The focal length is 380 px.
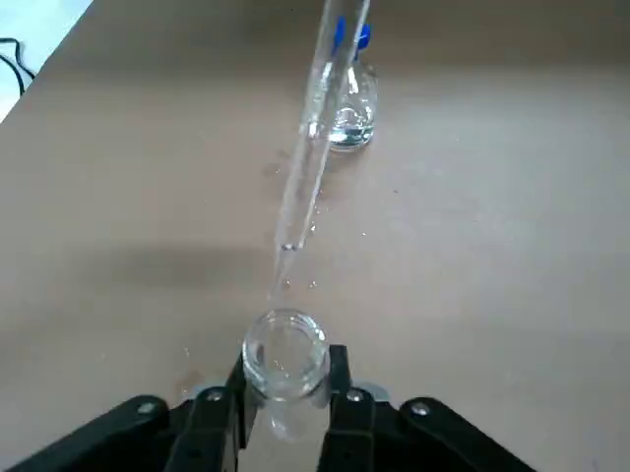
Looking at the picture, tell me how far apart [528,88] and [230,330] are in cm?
41.3

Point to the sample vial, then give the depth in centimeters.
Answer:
(284, 366), 13.2 centimeters

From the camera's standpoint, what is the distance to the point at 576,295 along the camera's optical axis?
287 mm

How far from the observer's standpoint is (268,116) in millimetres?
422

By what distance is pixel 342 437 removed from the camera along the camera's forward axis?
8.5 centimetres

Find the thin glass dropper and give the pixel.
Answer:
[304,167]

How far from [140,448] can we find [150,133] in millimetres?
389

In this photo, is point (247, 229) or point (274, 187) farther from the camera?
point (274, 187)

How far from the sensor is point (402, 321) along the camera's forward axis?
0.283 meters

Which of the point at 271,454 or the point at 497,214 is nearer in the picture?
the point at 271,454

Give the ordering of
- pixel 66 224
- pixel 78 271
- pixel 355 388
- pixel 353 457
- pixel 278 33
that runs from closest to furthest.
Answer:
1. pixel 353 457
2. pixel 355 388
3. pixel 78 271
4. pixel 66 224
5. pixel 278 33

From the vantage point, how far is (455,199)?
13.56 inches

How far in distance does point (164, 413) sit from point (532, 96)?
1.542 feet

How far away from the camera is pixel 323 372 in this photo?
0.425 feet

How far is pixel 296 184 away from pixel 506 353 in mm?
225

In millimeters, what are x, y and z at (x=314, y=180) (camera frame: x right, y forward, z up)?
(-2, 365, 58)

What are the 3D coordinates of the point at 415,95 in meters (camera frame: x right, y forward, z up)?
(0.112, 0.430, 0.165)

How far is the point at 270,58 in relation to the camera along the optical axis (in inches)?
19.19

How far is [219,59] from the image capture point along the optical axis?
0.492m
